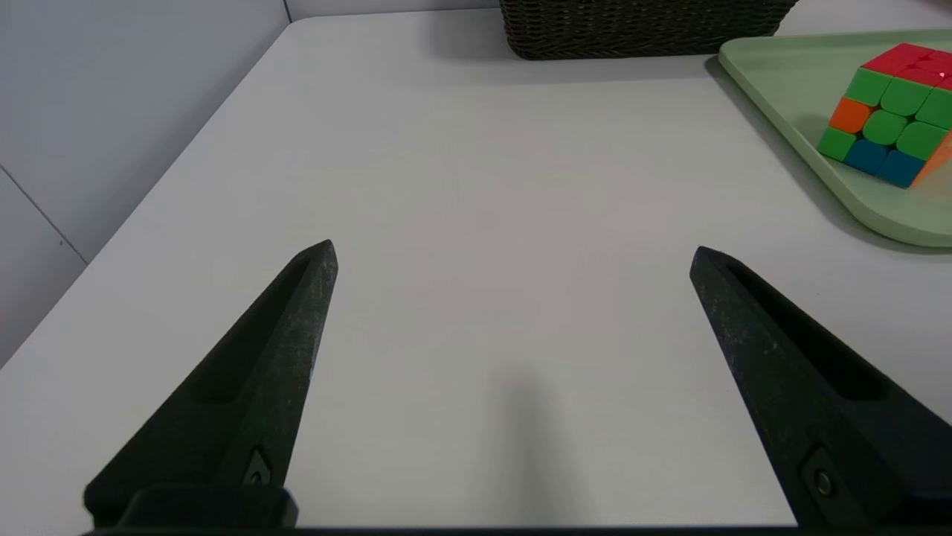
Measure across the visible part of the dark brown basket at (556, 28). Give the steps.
Real size ≈ 23.3 cm
Opposite edges: (506, 29), (775, 29)
Size in pixels = 775 − 506 = 269 px
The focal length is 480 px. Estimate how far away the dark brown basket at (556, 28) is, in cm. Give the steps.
Depth = focal length × real size ÷ size in pixels = 480 × 23.3 ÷ 269 = 41.6 cm
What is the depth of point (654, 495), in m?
0.165
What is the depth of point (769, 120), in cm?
34.1
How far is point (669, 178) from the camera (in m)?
0.298
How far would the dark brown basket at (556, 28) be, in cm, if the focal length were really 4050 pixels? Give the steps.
Depth = focal length × real size ÷ size in pixels = 4050 × 23.3 ÷ 269 = 350.8 cm
